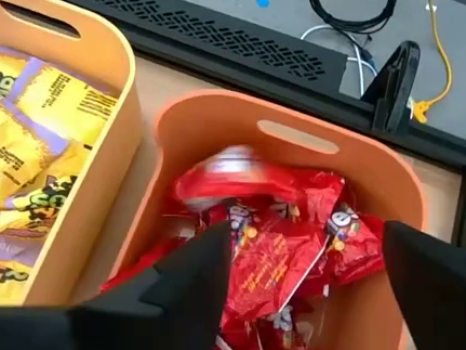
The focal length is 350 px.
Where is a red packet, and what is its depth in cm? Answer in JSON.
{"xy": [356, 259], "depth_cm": 18.6}
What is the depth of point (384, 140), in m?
0.262
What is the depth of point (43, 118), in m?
0.209
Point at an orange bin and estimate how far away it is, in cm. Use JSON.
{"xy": [216, 118], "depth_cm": 19.4}
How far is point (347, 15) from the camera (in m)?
1.266
